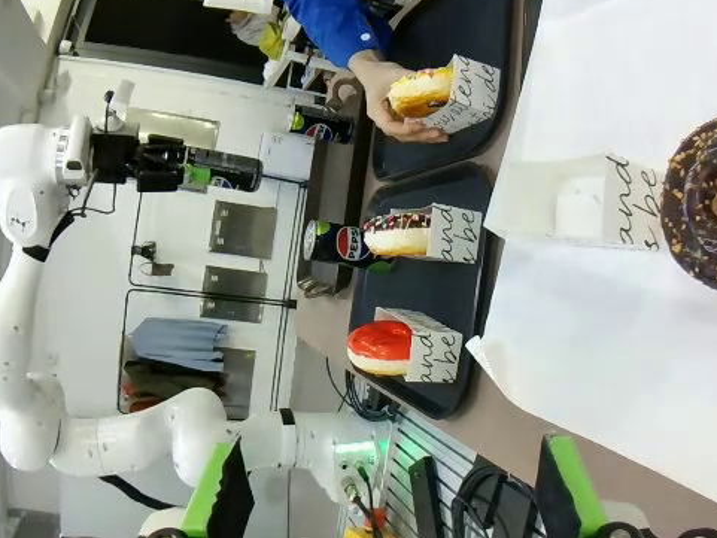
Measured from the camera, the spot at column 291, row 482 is 10.6ft away.
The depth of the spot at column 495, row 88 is 1.7ft.
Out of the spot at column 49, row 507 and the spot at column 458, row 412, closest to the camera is the spot at column 458, row 412.
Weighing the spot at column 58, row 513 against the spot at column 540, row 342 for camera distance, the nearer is the spot at column 540, row 342.
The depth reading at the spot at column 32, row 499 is 10.0ft.
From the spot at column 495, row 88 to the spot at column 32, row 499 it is 12.9ft.
